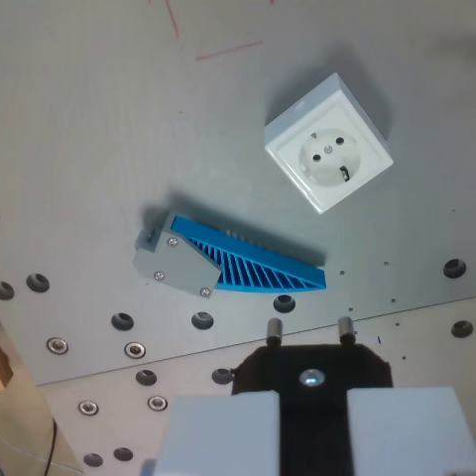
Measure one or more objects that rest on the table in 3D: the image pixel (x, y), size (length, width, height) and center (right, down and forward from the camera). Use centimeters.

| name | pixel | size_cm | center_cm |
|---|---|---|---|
| white power socket | [326, 144] | [6.2, 6.1, 5.2] | [6.0, -6.6, 39.9] |

